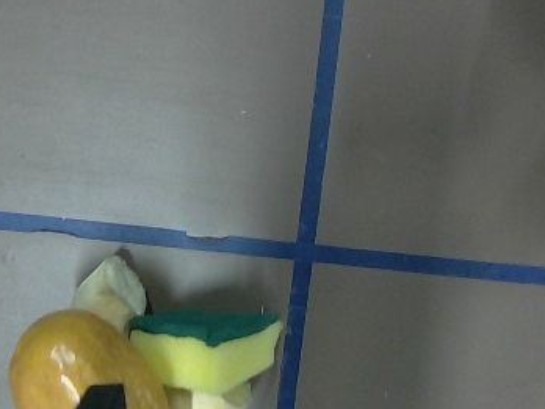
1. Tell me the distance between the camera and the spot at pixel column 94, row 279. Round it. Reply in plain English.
It's about 15 inches away.
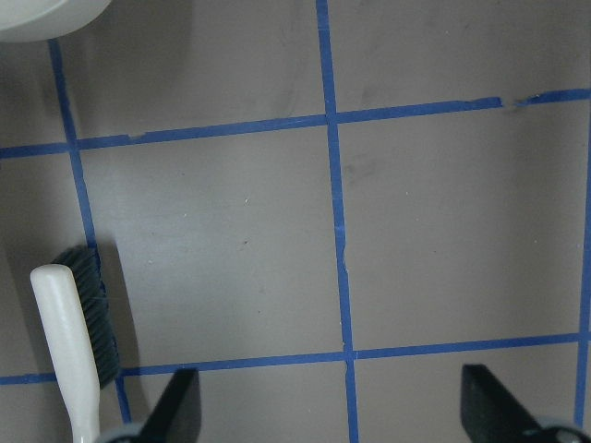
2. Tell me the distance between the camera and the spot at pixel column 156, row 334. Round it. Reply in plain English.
It's about 18 inches away.
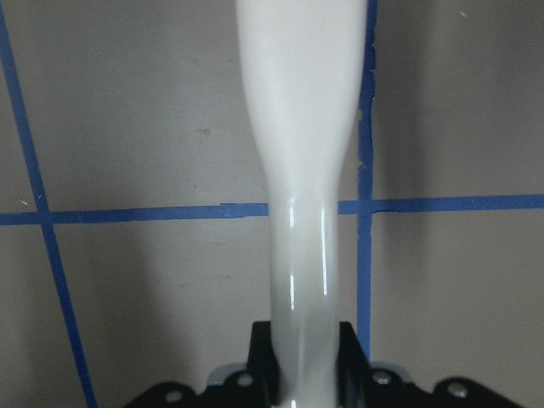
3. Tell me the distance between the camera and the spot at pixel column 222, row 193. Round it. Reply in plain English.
It's about 11 inches away.
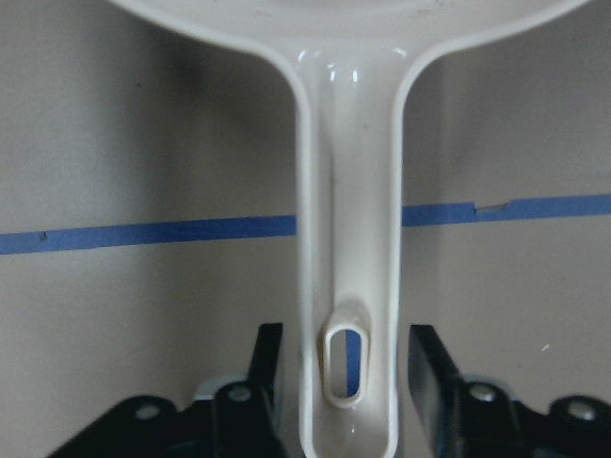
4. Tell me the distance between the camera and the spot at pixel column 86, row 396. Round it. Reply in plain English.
It's about 10 inches away.
